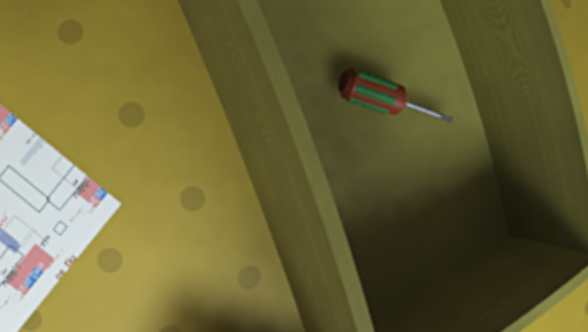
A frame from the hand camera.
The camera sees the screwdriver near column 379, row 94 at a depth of 29.5 centimetres.
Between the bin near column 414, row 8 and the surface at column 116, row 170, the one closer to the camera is the surface at column 116, row 170.
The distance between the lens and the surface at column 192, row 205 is 28.1 centimetres.
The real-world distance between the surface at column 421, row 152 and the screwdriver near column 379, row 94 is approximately 5.6 centimetres.
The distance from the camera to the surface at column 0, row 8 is 24.1 centimetres.
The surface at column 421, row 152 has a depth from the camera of 32.9 centimetres.
